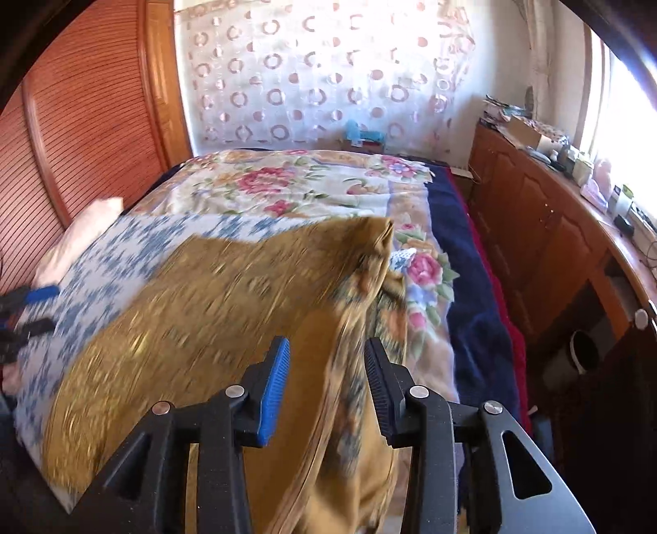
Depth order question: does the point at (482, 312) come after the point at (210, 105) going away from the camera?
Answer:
no
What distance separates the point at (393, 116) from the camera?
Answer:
1.538 m
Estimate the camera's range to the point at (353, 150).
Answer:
1.599 m
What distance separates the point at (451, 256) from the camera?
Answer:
0.706 m
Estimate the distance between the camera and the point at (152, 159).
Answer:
0.995 m
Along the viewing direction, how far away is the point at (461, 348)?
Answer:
0.503 m
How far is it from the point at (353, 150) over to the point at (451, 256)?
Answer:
1.227 m
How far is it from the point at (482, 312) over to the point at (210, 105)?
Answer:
2.283 m
